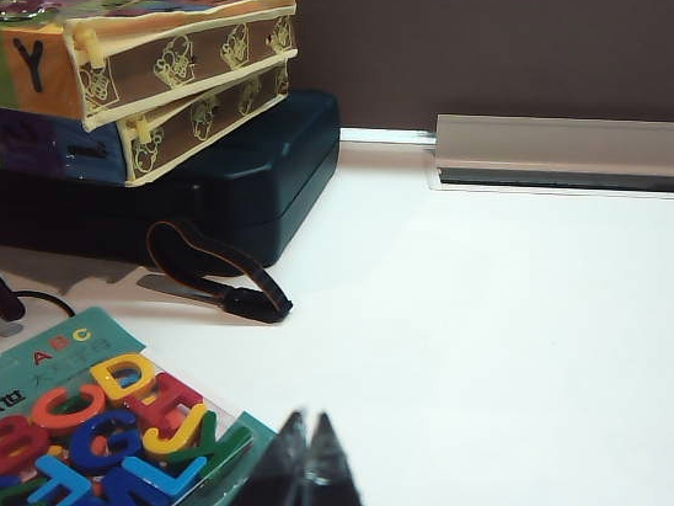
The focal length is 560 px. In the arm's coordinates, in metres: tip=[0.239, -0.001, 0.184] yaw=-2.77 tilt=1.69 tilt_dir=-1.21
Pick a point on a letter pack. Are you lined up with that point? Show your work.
Letter pack: pixel (81, 420)
Going straight down, the gripper lands: below the image
Gap right in the image ≈ -0.121 m
Gap up in the image ≈ 0.129 m
Image right, in the arm's axes = (cos(yaw), sin(yaw)) = (cos(-2.77), sin(-2.77)) = (-0.932, -0.363)
Image up, in the arm's axes = (-sin(yaw), cos(yaw)) = (0.363, -0.932)
Move = gap right × image right + gap up × image up = -0.121 × (-0.932, -0.363) + 0.129 × (0.363, -0.932) = (0.160, -0.076) m
New position = tip + move = (0.239, -0.001) + (0.160, -0.076) = (0.399, -0.077) m
Length of the move = √(0.160² + (-0.076)²) = 0.177 m
Lined up (within 0.02 m)? 0.177 ≥ 0.02, so no
